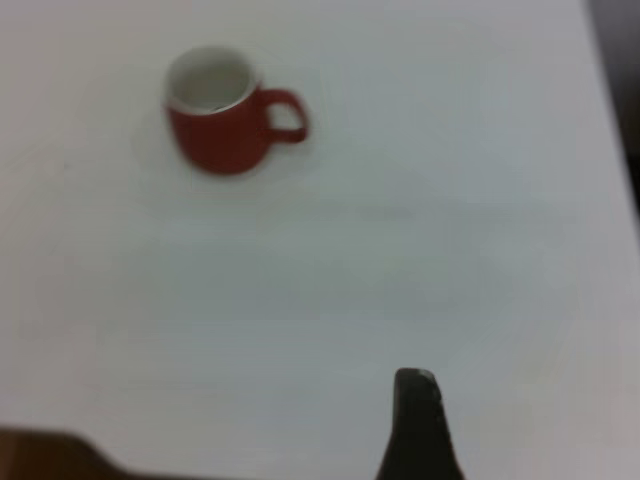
When you look at this picture and think about how far things are from the camera, which would you say is nearer, the surface at 358,207 or the surface at 257,21? Answer: The surface at 358,207.
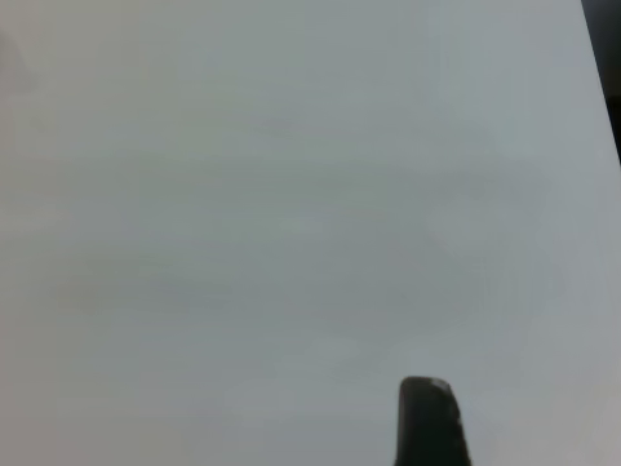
When you look at this picture and think about how far things are from the camera, which would you say is nearer, the surface at 470,413 or the surface at 327,127? Answer: The surface at 470,413.
